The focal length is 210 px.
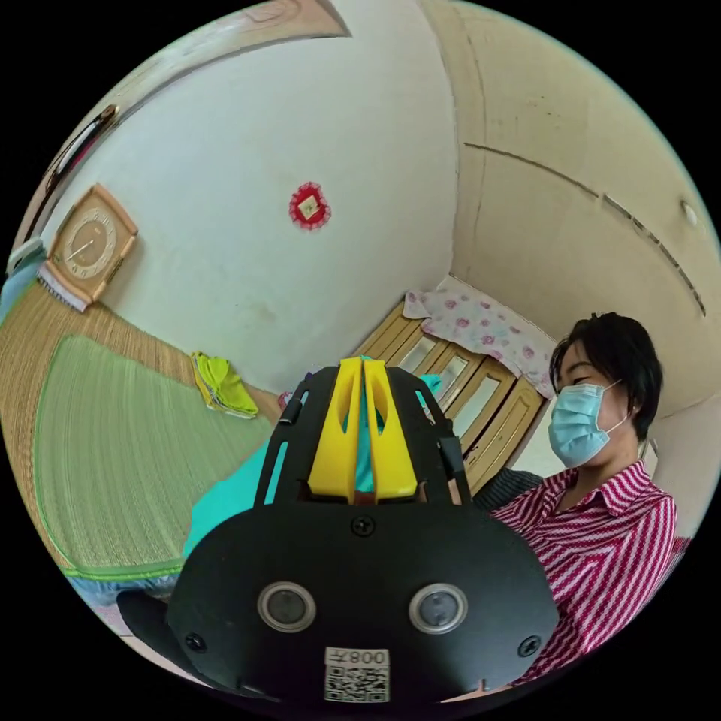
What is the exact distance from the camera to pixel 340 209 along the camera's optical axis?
3.358ft

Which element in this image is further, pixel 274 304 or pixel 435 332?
pixel 435 332

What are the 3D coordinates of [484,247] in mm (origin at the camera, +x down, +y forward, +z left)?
(-1348, 1918, -1346)

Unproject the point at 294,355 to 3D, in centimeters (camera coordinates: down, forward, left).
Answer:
(-9.0, 149.5, 50.5)

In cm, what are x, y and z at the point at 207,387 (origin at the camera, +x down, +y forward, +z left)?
(8.5, 75.9, 66.9)

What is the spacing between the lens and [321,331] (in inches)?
61.85

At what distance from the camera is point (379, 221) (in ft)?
4.225

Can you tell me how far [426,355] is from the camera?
186.3 cm

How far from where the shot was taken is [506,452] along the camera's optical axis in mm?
1351

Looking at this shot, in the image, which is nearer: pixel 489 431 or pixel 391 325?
pixel 489 431

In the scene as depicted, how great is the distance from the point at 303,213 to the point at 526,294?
2450 millimetres

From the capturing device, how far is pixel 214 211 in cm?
59.8

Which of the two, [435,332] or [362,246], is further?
[435,332]

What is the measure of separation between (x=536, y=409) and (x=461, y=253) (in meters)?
1.973

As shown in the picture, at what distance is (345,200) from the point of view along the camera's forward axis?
1.001 meters

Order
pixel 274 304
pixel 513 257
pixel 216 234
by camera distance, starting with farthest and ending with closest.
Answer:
1. pixel 513 257
2. pixel 274 304
3. pixel 216 234

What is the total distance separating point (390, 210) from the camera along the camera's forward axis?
1.278 metres

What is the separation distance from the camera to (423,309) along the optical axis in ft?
6.438

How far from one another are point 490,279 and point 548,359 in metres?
1.293

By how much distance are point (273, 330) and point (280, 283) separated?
0.993 feet

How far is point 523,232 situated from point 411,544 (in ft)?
7.966

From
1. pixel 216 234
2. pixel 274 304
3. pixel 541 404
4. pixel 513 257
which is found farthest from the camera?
pixel 513 257

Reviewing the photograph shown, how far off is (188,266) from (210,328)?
13.47 inches
